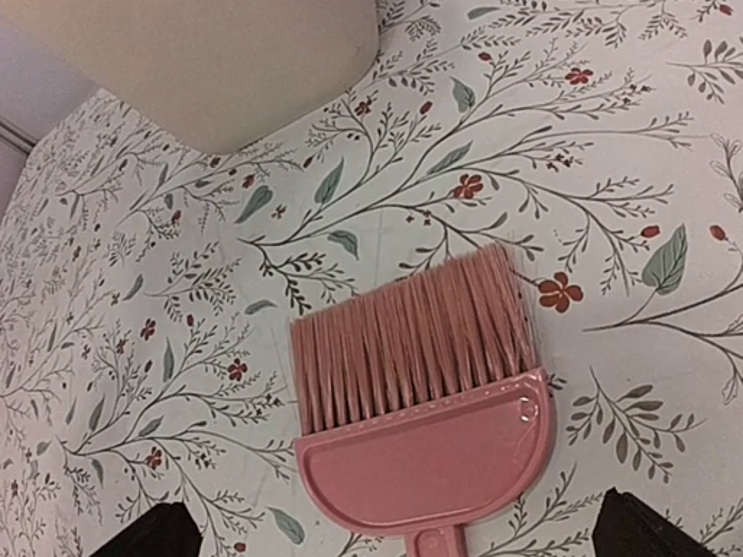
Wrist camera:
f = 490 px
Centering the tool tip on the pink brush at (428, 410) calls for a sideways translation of 0.6 in to the right.
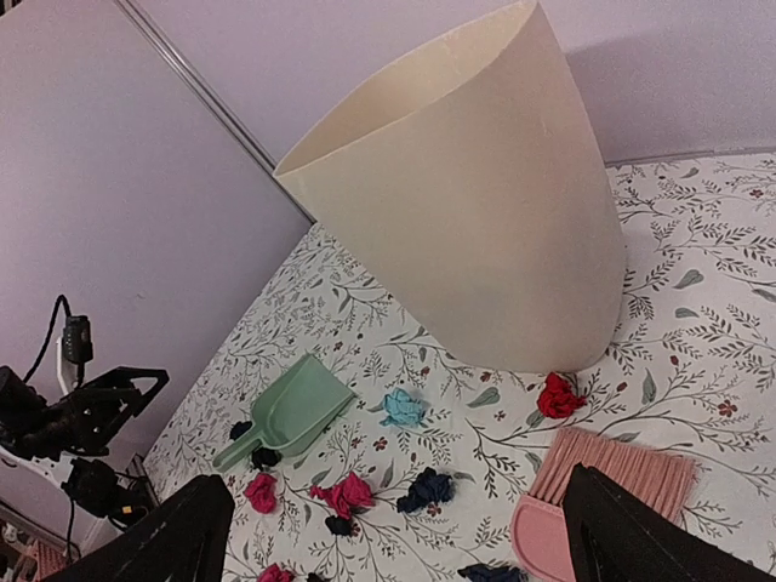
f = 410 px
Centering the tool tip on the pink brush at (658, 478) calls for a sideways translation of 7.3 in to the right.
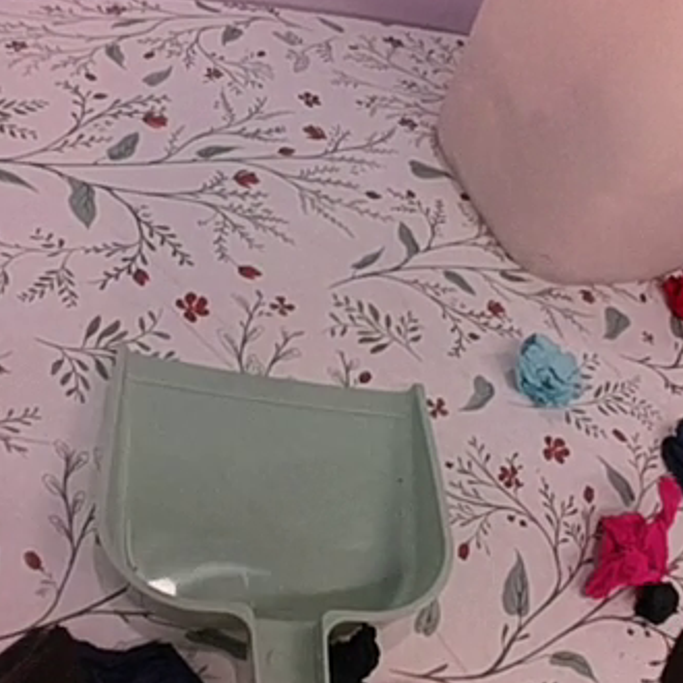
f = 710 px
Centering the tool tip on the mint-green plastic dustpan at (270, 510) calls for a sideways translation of 1.7 in to the left.
